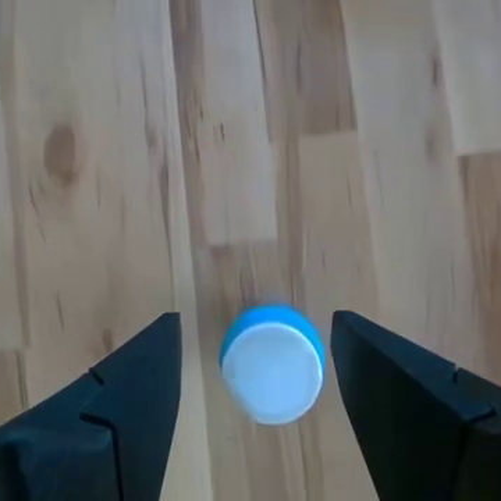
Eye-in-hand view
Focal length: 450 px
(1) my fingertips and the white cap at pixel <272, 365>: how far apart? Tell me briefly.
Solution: The white cap at pixel <272, 365> lies roughly 0.6 inches from the fingertips.
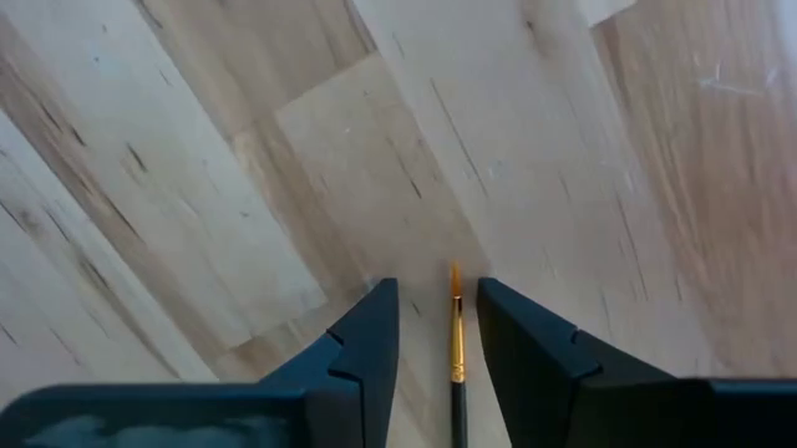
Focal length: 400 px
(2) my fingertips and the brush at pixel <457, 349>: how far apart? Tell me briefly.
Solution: The brush at pixel <457, 349> lies roughly 0.7 inches from the fingertips.
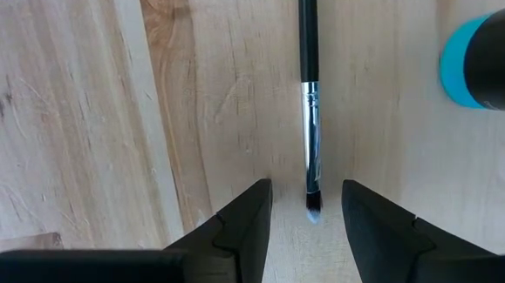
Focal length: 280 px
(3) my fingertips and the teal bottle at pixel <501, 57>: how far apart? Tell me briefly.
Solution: The teal bottle at pixel <501, 57> lies roughly 3.0 inches from the fingertips.
